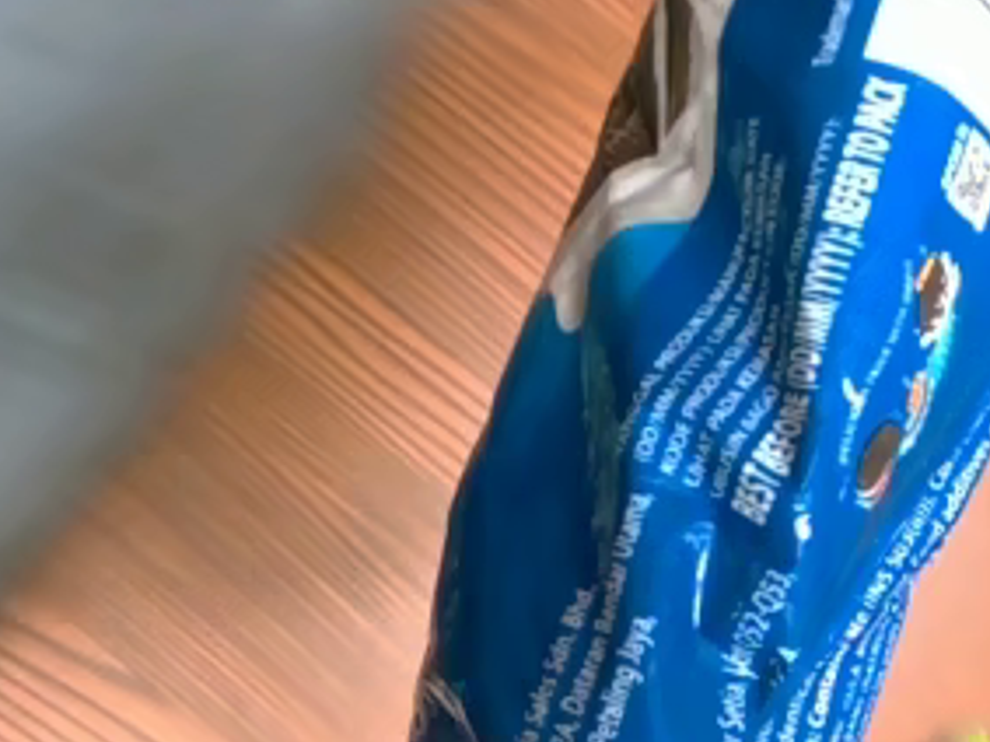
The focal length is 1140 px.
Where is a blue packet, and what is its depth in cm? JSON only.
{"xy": [767, 365], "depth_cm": 8.3}
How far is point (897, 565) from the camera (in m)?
0.089
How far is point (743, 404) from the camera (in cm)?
8.2
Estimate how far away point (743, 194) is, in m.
0.088
